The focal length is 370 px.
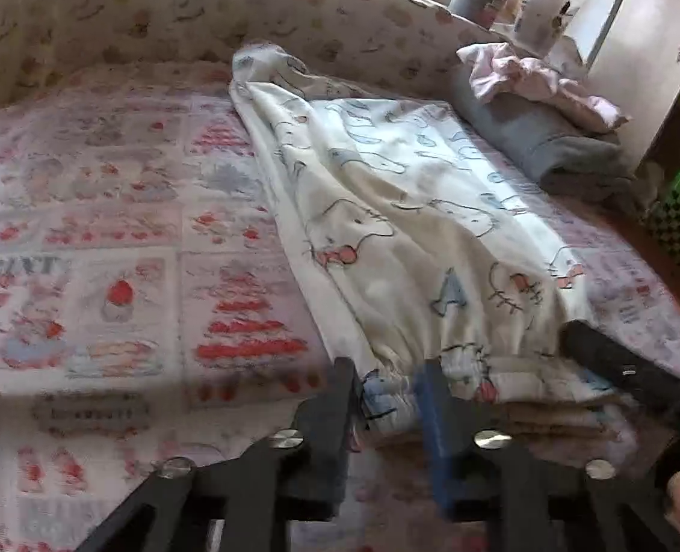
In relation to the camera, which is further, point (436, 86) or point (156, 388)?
point (436, 86)

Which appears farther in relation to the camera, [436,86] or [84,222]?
[436,86]

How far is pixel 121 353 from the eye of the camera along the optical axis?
0.11 metres

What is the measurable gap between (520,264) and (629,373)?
7.9 centimetres

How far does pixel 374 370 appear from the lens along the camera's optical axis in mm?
119

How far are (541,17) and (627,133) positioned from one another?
0.27m

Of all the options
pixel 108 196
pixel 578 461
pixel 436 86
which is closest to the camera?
pixel 578 461

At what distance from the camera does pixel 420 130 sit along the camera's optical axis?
1.110 feet

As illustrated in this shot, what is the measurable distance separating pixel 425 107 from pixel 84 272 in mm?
381

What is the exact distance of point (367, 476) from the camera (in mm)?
112

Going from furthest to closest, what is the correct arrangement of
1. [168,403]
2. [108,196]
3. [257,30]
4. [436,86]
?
[436,86], [257,30], [108,196], [168,403]

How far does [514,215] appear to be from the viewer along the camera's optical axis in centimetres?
24.2

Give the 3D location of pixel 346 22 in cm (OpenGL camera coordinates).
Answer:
(-0.1, 32.3, -39.3)

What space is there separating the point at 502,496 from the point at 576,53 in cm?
74.1

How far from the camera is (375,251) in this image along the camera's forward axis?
0.15 meters

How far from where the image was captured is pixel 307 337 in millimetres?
140

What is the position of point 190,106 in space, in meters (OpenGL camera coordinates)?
(-0.130, 0.141, -0.271)

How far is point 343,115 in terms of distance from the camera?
30.2 centimetres

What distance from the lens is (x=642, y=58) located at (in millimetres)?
416

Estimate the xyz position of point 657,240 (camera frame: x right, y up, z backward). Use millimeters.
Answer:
(502, 57, -428)

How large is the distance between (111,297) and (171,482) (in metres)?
0.09

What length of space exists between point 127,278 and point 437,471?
5.20 inches

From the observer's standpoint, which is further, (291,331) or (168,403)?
(291,331)
